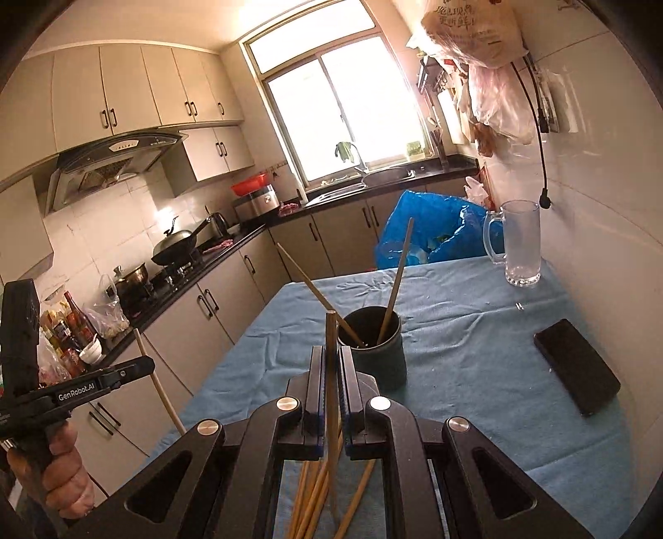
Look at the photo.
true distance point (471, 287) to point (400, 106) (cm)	180.1
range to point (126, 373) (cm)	15.9
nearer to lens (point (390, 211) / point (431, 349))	point (431, 349)
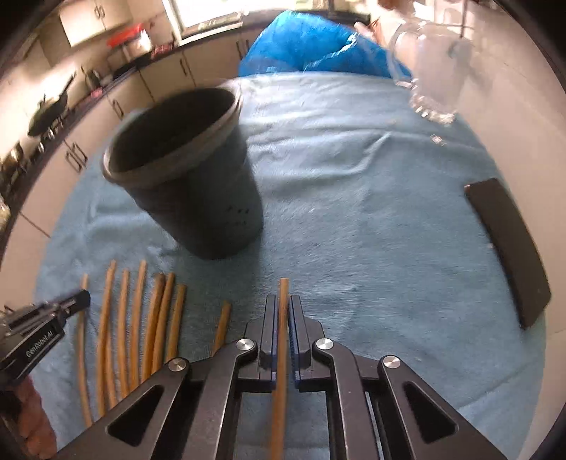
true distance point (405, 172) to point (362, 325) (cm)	14.5
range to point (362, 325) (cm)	12.3
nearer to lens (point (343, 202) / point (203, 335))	point (203, 335)
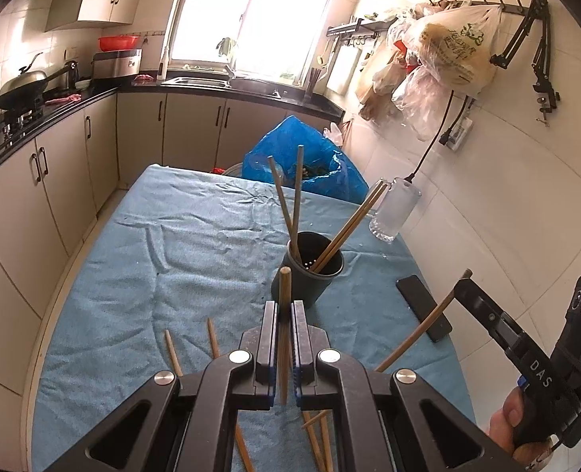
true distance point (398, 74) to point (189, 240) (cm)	95.8
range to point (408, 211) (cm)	55.3
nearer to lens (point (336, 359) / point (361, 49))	point (336, 359)
